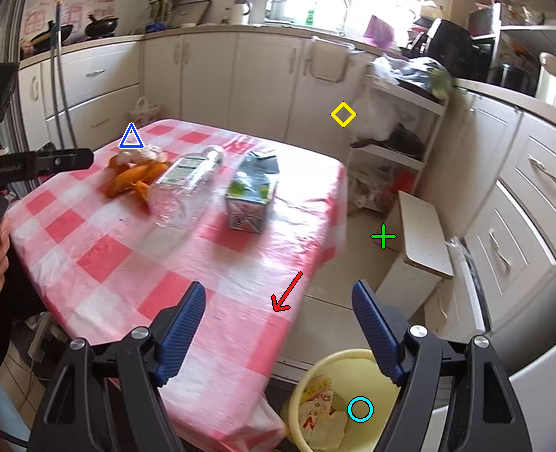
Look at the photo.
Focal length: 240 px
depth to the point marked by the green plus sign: 81.6 cm
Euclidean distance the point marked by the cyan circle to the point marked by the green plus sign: 61.3 cm
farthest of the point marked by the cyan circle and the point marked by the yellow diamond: the point marked by the yellow diamond
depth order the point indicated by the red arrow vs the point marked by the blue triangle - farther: the point marked by the blue triangle
